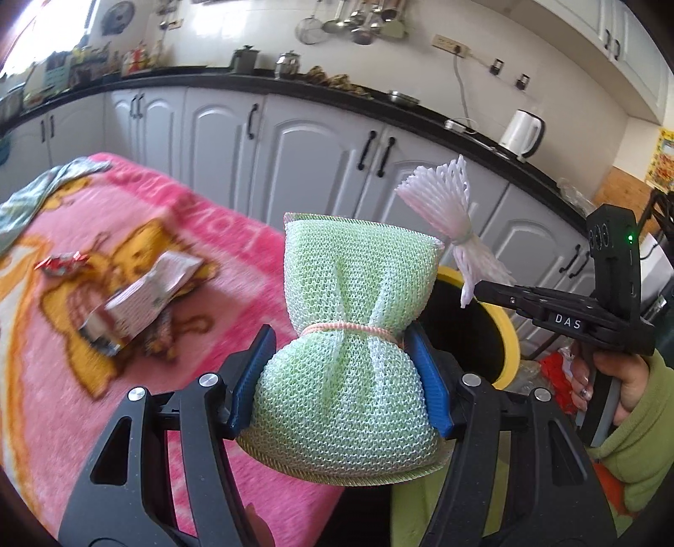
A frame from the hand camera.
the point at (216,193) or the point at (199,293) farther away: the point at (216,193)
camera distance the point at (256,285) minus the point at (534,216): -0.35 meters
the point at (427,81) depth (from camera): 0.92 meters
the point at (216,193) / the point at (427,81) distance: 1.07 meters
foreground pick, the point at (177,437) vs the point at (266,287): the point at (177,437)
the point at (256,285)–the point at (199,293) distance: 0.06 meters
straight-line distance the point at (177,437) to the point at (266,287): 0.18 meters
